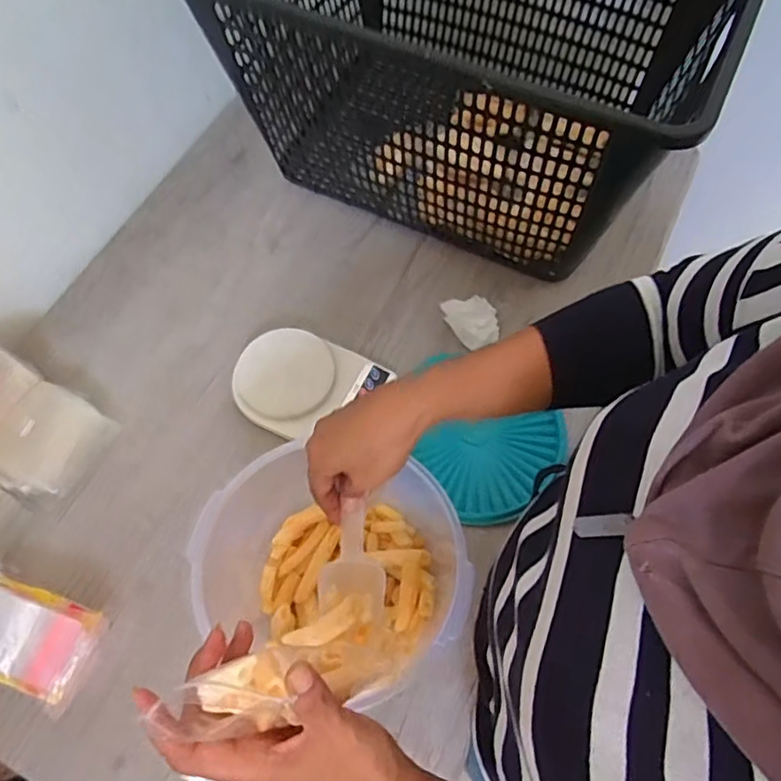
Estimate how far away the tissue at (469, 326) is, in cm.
74.9
